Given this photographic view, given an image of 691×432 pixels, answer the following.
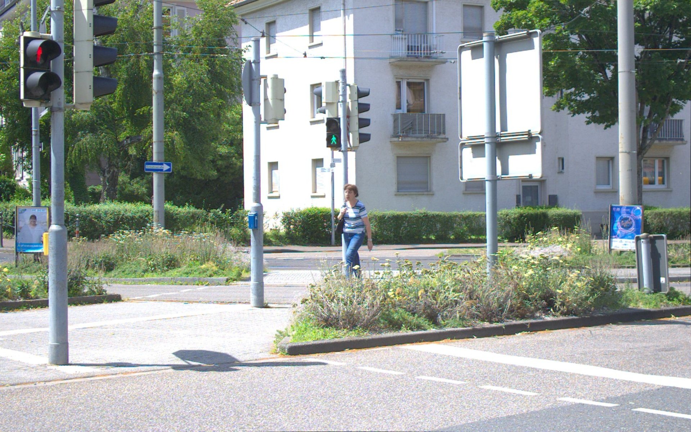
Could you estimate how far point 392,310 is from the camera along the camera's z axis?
1291cm

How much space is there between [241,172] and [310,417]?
4714 cm

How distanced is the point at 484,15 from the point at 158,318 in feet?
116

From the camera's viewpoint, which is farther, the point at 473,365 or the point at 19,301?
the point at 19,301

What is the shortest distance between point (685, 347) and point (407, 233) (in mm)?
28850

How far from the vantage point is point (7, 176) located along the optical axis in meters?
52.5

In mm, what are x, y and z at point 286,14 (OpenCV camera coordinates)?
(-2341, -8044, 50789)

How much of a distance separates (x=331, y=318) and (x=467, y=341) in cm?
144

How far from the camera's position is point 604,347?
12571 millimetres

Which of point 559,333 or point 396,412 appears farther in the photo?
point 559,333

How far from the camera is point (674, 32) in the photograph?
3687 centimetres

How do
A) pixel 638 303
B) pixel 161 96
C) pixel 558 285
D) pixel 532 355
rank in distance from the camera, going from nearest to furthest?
pixel 532 355
pixel 558 285
pixel 638 303
pixel 161 96

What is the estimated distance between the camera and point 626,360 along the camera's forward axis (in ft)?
37.5

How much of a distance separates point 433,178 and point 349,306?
34051 millimetres

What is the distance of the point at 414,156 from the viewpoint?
46270 millimetres

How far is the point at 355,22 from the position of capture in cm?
4550

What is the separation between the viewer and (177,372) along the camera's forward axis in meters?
10.4

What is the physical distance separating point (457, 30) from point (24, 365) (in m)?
37.7

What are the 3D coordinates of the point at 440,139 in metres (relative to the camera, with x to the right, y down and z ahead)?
(3.61, -2.65, 45.74)

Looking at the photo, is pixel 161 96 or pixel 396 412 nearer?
pixel 396 412

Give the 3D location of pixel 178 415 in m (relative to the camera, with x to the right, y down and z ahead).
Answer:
(-1.13, 1.38, 8.43)

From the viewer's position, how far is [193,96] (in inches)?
1557

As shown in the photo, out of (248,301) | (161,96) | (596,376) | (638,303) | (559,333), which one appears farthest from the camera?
(161,96)
